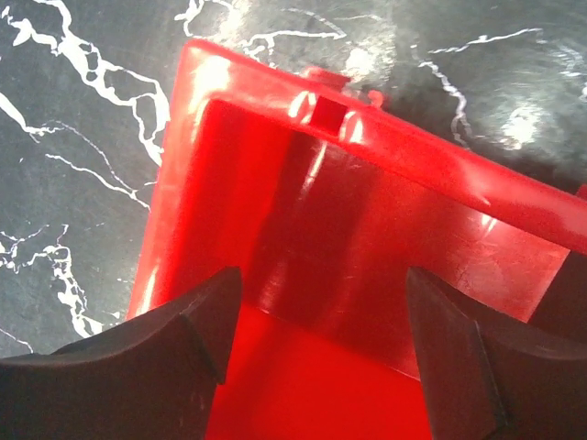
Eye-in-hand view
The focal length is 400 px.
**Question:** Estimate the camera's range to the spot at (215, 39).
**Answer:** Somewhere near 6.5 in.

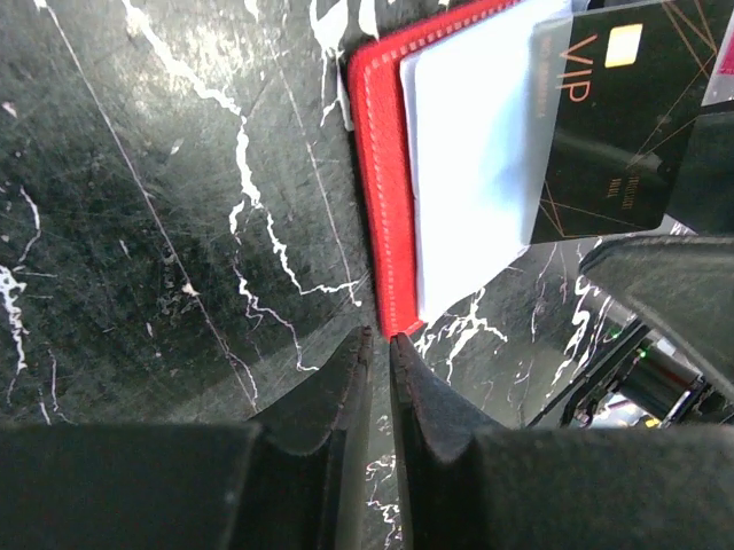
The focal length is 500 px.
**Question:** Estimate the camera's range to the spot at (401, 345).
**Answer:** Somewhere near 5.0 in.

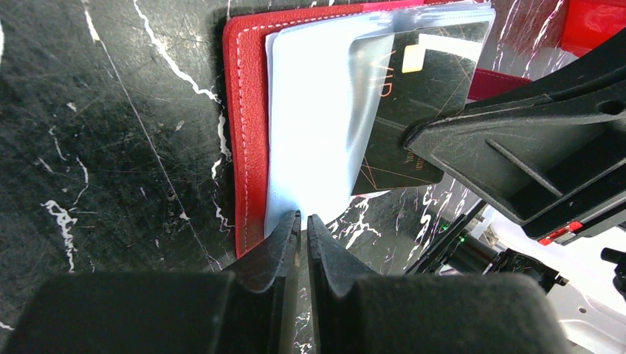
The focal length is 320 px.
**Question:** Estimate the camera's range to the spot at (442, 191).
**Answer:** Somewhere near 13.0 in.

